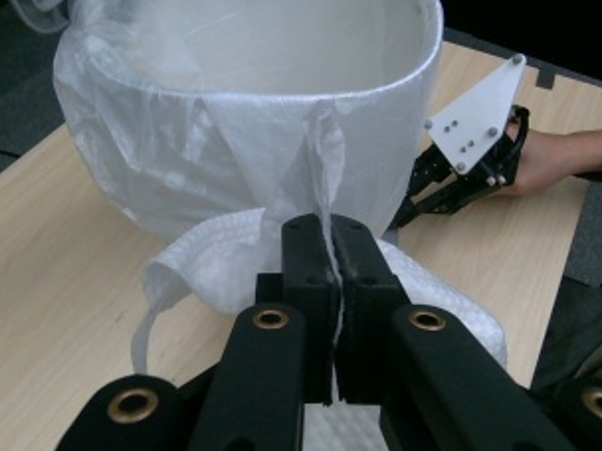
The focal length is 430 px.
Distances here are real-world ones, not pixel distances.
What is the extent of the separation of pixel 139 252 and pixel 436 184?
322 mm

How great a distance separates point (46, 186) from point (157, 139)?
349 millimetres

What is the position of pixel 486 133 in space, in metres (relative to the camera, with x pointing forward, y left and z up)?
(0.329, -0.139, 0.070)

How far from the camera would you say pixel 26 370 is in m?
0.372

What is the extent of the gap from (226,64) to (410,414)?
34.3cm

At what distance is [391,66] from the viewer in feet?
1.105

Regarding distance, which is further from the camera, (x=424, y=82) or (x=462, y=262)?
(x=462, y=262)

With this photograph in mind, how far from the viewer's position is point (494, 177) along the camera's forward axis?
343 millimetres

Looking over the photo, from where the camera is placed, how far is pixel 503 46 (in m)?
1.408

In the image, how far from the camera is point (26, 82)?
1.669m

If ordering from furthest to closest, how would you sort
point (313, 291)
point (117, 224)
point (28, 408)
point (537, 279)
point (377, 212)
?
1. point (117, 224)
2. point (537, 279)
3. point (28, 408)
4. point (377, 212)
5. point (313, 291)

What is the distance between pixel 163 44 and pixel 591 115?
525 mm

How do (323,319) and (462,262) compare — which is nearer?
(323,319)

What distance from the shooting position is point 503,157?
13.52 inches

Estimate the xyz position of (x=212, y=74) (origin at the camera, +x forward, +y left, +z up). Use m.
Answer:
(0.359, 0.075, 0.128)

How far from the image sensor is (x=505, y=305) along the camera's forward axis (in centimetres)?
41.2

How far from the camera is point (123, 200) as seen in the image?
0.255m

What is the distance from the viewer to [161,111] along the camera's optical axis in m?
0.214

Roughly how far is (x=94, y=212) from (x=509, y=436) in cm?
49.2

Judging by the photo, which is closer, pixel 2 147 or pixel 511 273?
pixel 511 273

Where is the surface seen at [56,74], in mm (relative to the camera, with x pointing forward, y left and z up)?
(232, 136, 85)

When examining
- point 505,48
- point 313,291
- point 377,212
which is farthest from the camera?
point 505,48

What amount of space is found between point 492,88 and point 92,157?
286mm
